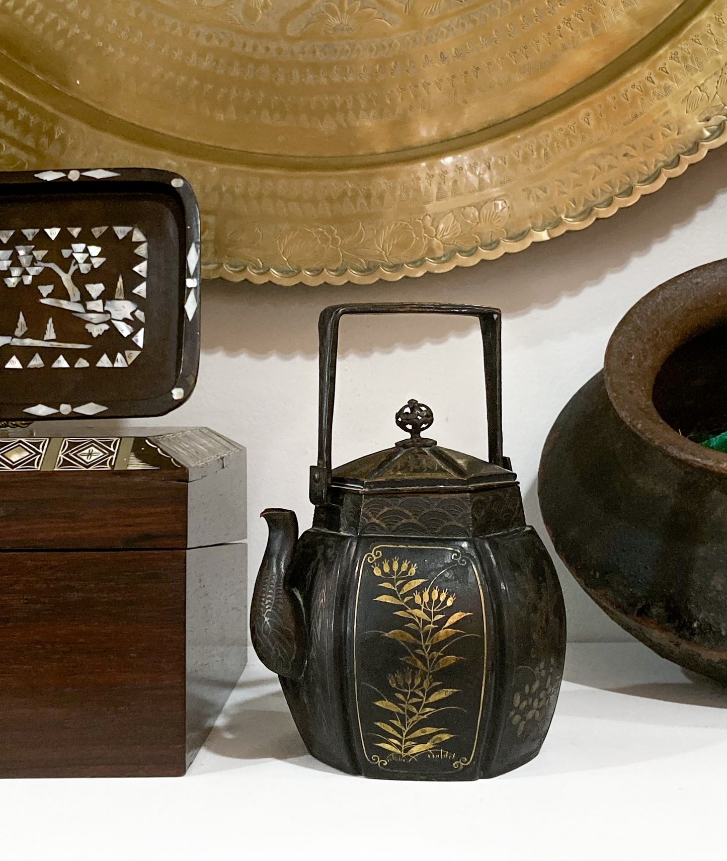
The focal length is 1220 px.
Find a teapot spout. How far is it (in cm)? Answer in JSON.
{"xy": [278, 601], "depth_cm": 59.8}
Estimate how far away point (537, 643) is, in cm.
58.9
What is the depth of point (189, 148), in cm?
79.8
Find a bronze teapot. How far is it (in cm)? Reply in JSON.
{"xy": [412, 600], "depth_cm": 57.7}
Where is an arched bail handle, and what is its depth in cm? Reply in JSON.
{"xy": [415, 307], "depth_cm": 62.4}
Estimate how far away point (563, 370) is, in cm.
83.5
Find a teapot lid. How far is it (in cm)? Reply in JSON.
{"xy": [418, 463], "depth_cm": 60.8}
